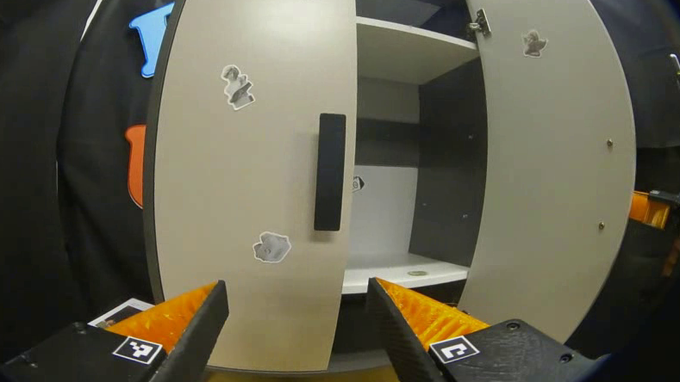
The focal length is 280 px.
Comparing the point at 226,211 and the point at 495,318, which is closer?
the point at 226,211

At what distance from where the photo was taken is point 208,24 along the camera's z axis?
0.258 metres

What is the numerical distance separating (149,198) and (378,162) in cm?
49.3

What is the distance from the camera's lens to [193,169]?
0.930 ft

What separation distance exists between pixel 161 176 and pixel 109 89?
590 mm

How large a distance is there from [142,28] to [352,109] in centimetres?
80.2

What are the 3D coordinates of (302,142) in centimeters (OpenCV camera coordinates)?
(-4.2, -6.3, 30.9)

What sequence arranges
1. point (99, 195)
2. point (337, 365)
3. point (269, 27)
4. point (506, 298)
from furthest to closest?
1. point (99, 195)
2. point (337, 365)
3. point (506, 298)
4. point (269, 27)

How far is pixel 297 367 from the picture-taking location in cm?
37.0

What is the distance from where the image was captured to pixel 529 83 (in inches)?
11.45

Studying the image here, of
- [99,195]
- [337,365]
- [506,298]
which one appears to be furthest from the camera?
[99,195]

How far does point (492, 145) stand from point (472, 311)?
322 millimetres

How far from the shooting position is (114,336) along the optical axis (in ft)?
0.191

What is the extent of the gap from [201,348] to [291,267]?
242mm

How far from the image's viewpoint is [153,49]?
1.887 feet

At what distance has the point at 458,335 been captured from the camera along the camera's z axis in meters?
0.087

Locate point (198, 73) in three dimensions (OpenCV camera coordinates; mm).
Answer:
(-165, -157, 266)

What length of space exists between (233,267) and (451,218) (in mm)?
417

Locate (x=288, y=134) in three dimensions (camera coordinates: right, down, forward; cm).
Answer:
(-5.9, -7.3, 30.4)

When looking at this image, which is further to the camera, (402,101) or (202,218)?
(402,101)

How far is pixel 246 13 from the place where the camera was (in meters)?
0.268

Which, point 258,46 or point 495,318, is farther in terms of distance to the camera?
point 495,318

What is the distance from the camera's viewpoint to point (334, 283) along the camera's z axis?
34.7cm
